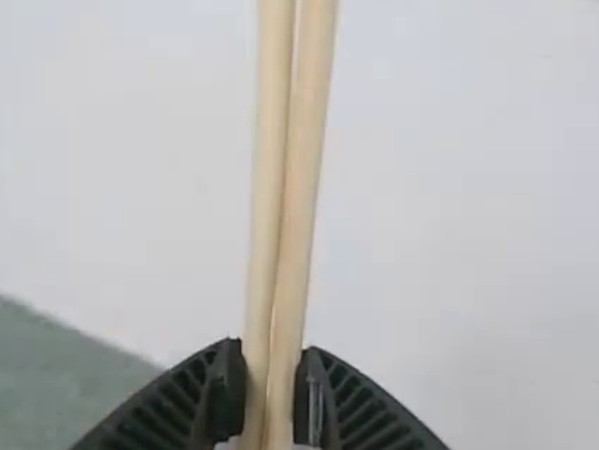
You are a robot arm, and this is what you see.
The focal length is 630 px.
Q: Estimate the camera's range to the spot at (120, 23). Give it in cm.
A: about 38.8 centimeters
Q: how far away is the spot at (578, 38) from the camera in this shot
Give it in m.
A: about 0.321 meters
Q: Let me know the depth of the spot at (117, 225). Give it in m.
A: about 0.456 meters
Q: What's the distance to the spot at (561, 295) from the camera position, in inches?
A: about 15.1 inches
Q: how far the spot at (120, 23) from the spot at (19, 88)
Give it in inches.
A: about 3.7 inches
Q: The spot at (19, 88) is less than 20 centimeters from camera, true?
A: nope
